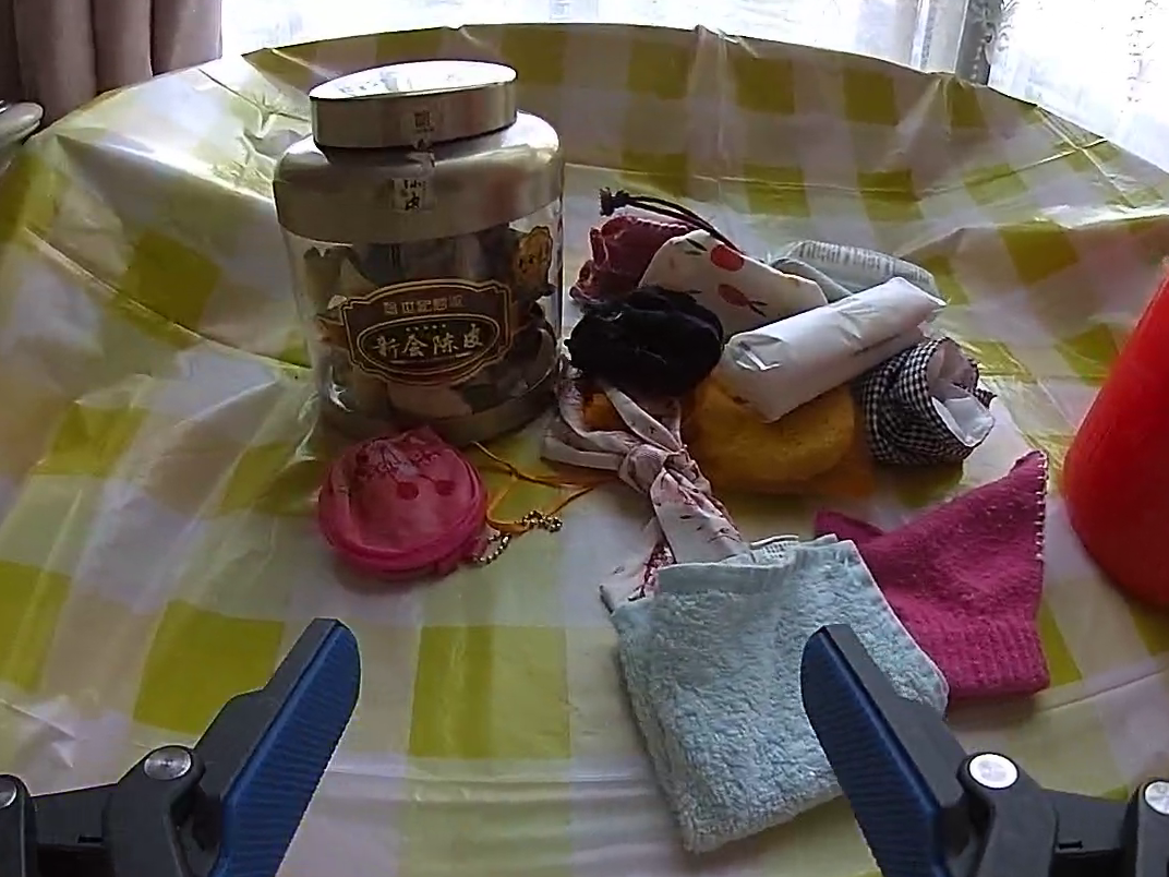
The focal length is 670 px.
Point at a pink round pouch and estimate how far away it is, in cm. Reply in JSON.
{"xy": [399, 500], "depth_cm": 27.1}
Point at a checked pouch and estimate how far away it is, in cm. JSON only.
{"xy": [912, 407], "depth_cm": 28.8}
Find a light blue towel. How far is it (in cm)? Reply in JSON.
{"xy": [754, 707], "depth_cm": 20.0}
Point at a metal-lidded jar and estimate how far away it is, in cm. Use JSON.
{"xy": [421, 249], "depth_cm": 25.5}
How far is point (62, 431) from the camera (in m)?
0.276
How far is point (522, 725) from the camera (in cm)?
22.1
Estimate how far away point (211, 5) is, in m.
0.400
